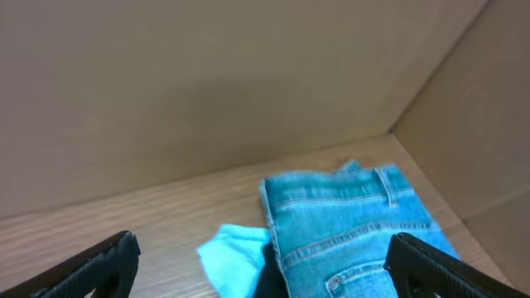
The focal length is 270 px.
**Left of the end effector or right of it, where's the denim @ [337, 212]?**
right

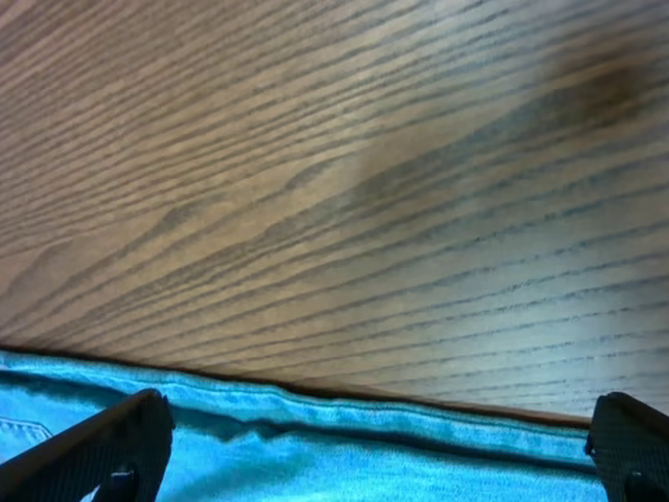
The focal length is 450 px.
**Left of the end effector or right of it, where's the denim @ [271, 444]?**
left

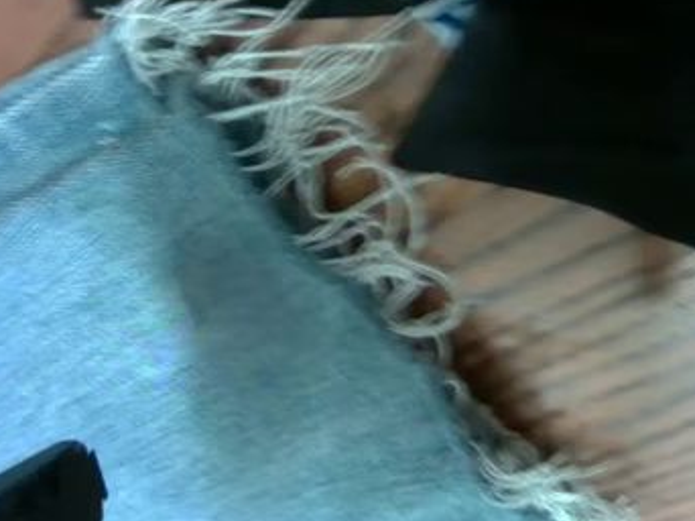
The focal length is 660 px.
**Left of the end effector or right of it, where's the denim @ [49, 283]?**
left

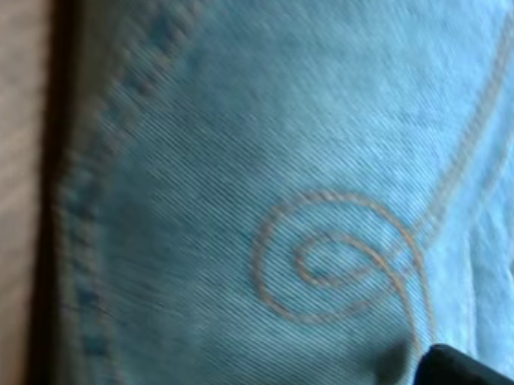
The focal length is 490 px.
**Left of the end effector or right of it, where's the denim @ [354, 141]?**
right

